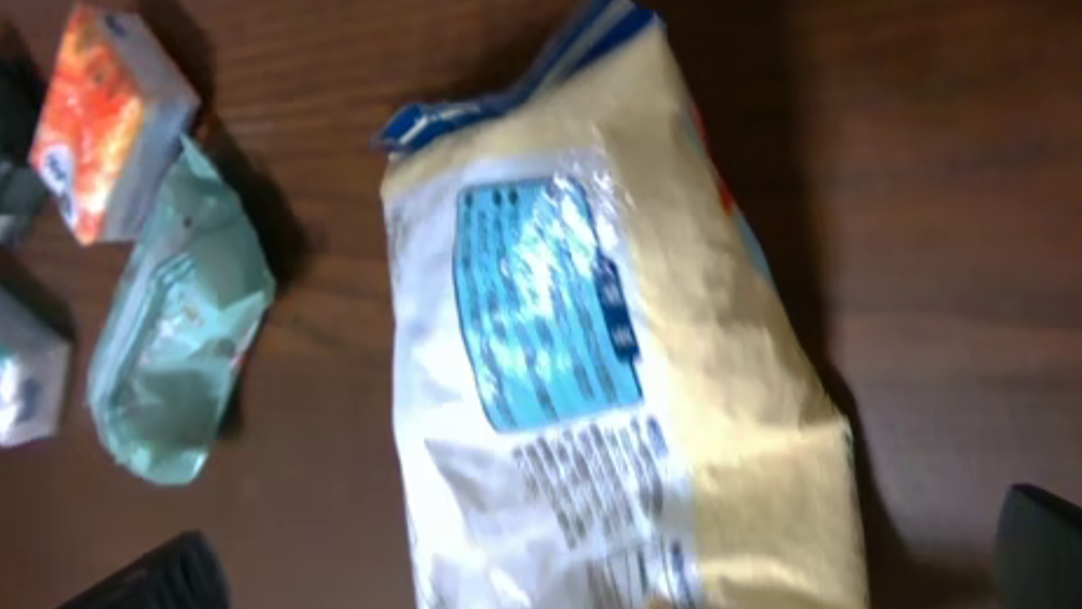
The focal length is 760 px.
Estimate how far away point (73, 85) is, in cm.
27.6
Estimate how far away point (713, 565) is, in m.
0.157
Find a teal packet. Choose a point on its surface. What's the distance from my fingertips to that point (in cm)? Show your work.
Where the fingertips would meet: pixel (584, 575), depth: about 9.5 cm
Teal packet: pixel (195, 296), depth: about 24.7 cm
Forward = object depth - fingertip depth = 24.7 - 9.5 = 15.2 cm
Right of the fingertips: about -12.7 cm
Down from the fingertips: about -3.5 cm
Total distance = sqrt(forward^2 + right^2 + down^2) = sqrt(15.2^2 + (-12.7)^2 + (-3.5)^2) = 20.1 cm
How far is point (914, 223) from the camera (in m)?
0.176
